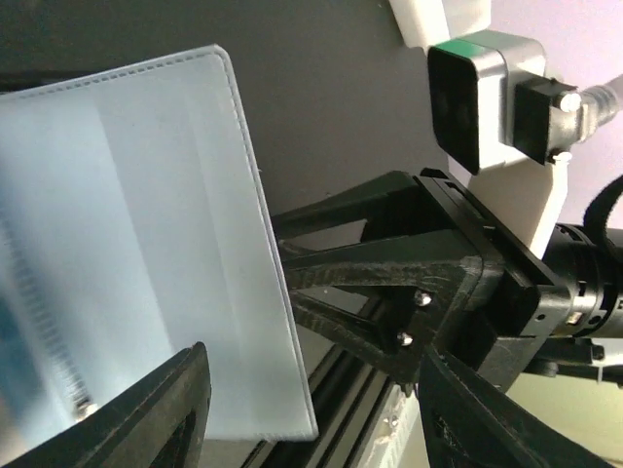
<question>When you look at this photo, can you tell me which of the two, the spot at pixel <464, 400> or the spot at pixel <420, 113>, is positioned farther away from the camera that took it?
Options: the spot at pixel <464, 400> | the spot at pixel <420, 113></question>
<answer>the spot at pixel <420, 113></answer>
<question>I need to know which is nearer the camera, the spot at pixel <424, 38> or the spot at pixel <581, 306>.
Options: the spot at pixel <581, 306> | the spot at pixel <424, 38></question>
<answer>the spot at pixel <581, 306></answer>
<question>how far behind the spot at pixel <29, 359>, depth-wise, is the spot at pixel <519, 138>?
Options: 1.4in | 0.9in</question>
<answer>1.4in</answer>
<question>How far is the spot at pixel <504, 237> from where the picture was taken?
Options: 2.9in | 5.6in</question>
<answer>5.6in</answer>
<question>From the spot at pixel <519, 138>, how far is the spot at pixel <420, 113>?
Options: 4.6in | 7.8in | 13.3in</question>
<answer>13.3in</answer>
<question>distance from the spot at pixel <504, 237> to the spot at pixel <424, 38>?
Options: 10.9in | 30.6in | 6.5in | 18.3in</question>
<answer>10.9in</answer>
